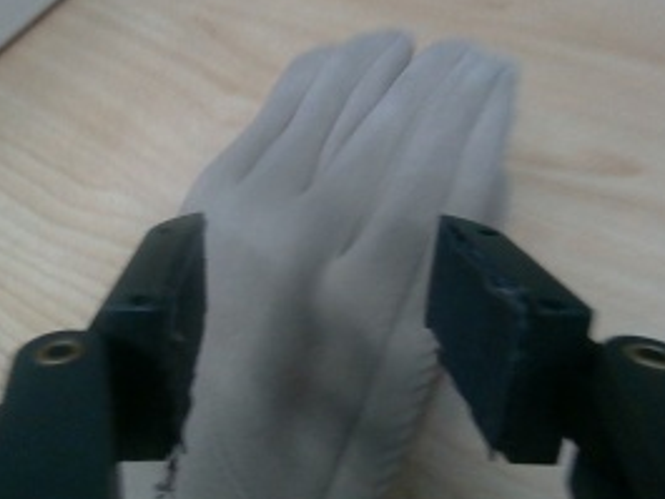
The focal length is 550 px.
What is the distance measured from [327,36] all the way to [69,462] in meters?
0.22

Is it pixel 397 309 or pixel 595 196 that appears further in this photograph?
pixel 595 196

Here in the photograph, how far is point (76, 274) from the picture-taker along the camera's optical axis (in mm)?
180

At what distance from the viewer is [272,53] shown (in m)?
0.23

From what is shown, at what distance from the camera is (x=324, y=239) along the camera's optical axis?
0.413 ft

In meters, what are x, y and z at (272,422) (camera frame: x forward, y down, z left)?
(0.101, 0.032, 0.011)

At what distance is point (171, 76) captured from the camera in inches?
8.93

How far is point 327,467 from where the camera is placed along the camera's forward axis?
9.9 cm

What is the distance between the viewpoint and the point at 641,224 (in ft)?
0.60

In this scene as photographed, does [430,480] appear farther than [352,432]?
Yes

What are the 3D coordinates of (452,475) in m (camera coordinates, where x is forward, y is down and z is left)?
(0.146, 0.058, -0.030)

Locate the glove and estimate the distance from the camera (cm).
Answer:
(337, 299), 11.6 cm

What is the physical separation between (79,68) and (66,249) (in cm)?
9.7

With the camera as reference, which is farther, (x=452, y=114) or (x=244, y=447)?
(x=452, y=114)

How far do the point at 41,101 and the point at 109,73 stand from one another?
0.03 meters

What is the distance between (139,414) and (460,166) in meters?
0.10

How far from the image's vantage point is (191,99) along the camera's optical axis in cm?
21.9

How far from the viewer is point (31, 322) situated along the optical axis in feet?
0.56
